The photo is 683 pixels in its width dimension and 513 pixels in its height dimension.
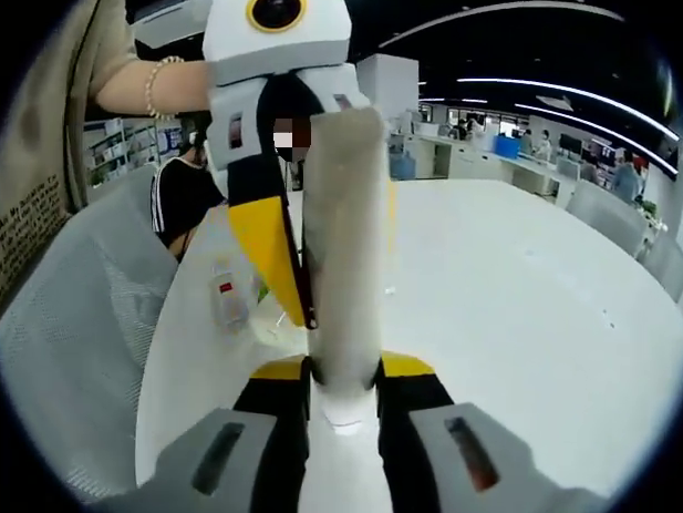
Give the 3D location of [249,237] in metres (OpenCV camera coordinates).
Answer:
(-0.036, -0.007, 0.086)

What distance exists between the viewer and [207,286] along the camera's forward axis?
0.937 ft

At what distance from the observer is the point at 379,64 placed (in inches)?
129.71

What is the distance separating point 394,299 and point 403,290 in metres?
0.020

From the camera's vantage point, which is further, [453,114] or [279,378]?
[453,114]

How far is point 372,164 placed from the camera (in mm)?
60

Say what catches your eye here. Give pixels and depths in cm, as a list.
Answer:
- white table (513, 298): 24.2 cm
- red label (225, 287): 23.9 cm
- tube (344, 243): 6.9 cm

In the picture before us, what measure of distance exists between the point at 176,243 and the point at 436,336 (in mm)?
738

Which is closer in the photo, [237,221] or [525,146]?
[237,221]

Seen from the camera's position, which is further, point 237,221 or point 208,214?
point 208,214

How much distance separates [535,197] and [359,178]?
99.4cm

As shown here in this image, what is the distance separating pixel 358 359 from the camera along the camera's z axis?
0.088m

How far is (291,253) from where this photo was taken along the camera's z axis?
0.292 feet

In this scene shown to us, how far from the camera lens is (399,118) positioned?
11.945ft

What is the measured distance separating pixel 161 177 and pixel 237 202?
719 mm

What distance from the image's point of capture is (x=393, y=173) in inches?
136.64

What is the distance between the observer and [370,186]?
2.47 inches

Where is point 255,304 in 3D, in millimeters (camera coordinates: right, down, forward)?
(-102, 57, 259)
